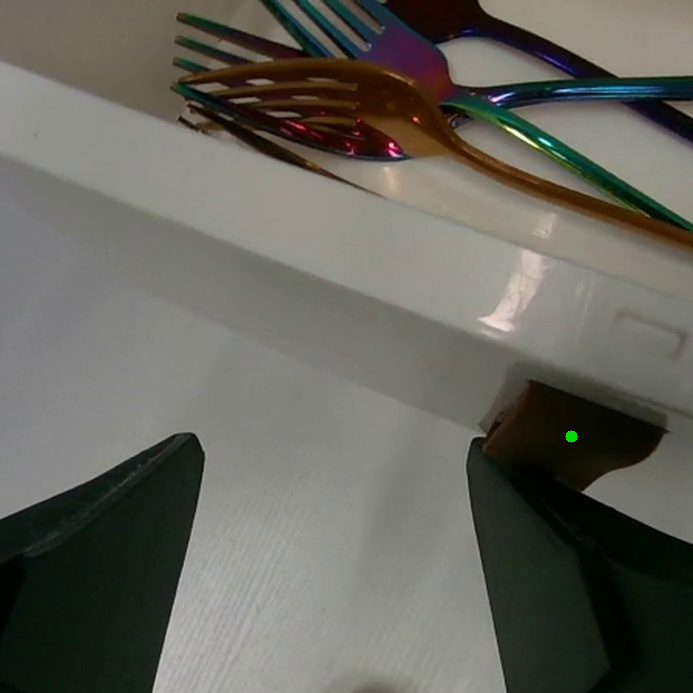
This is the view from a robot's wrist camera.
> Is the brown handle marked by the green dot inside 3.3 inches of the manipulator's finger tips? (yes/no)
yes
